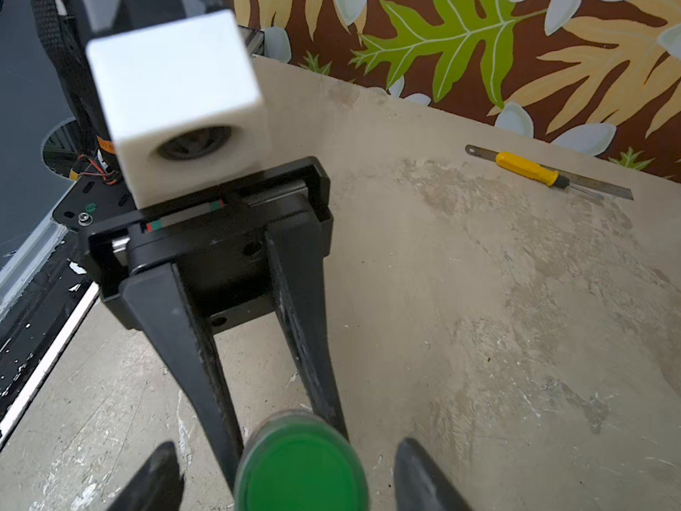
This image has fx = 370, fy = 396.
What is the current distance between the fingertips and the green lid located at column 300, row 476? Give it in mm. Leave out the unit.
5
